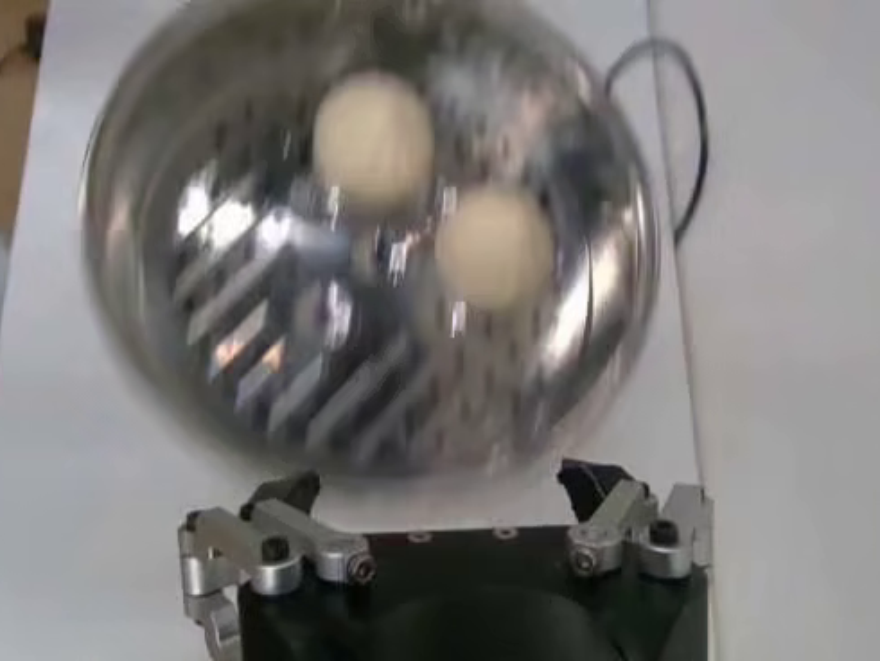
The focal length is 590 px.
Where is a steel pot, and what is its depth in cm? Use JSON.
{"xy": [282, 343], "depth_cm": 34.8}
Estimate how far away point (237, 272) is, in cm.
35.3
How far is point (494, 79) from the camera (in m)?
0.389
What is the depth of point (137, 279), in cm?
32.4
